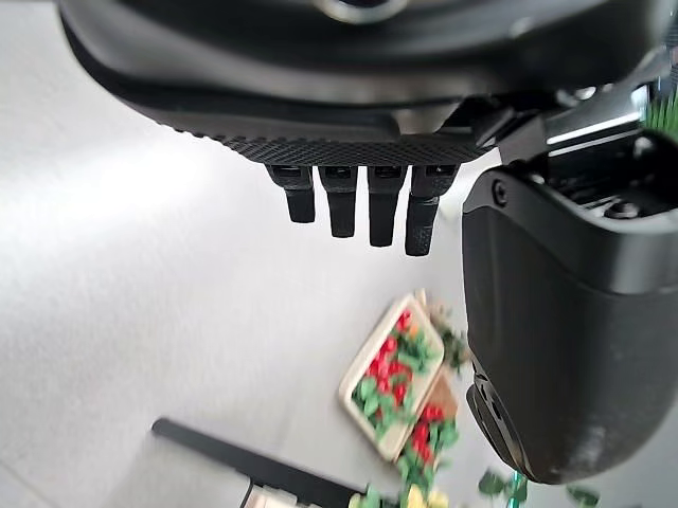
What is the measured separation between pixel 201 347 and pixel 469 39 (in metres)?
0.706

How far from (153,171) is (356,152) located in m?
0.667

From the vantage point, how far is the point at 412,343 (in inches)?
42.79

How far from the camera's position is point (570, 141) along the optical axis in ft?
0.212

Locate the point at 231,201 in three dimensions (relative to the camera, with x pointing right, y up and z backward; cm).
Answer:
(-27.8, 14.4, -72.9)

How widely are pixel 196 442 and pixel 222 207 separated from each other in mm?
462

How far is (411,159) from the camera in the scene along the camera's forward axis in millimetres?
87

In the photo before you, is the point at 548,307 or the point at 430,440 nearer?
the point at 548,307

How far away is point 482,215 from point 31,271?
2.092ft

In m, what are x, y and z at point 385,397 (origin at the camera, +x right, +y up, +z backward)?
(0.089, -0.387, -0.944)

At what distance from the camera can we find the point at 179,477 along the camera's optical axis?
587 mm

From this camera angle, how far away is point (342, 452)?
90.3 centimetres

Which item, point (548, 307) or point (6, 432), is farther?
point (6, 432)

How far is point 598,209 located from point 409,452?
115.1 cm

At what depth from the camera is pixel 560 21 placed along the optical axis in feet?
0.153

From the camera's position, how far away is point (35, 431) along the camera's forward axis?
45.3 centimetres

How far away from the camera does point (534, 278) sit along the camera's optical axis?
77mm

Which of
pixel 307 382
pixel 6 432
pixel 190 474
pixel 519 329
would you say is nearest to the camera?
pixel 519 329

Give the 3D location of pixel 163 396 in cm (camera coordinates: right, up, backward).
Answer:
(-34.6, -23.8, -58.4)

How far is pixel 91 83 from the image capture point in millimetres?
553

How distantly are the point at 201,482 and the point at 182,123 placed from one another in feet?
2.460

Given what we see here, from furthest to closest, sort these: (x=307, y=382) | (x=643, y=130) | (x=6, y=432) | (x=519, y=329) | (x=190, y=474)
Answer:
(x=307, y=382)
(x=190, y=474)
(x=6, y=432)
(x=519, y=329)
(x=643, y=130)
